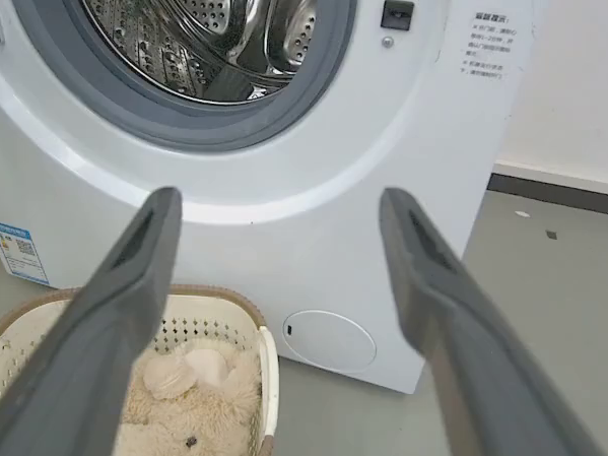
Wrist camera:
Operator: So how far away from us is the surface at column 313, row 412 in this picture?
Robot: Roughly 64.9 centimetres from the viewpoint.
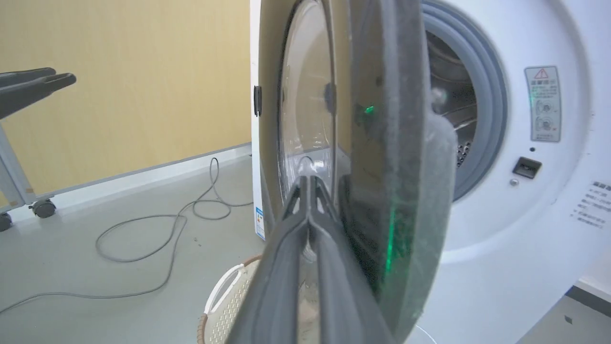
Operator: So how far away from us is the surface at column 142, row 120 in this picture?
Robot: Roughly 87.7 centimetres from the viewpoint.
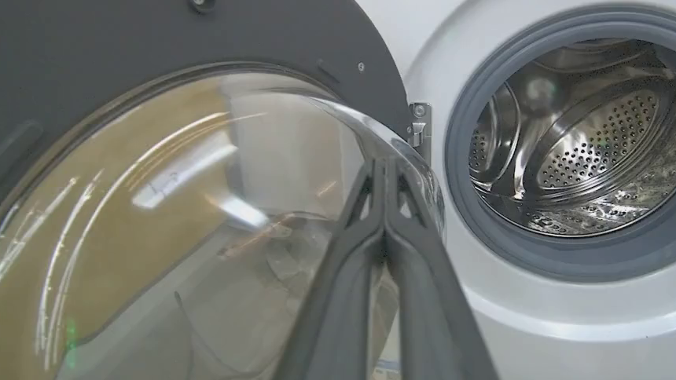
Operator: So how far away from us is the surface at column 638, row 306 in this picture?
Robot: Roughly 45.8 centimetres from the viewpoint.
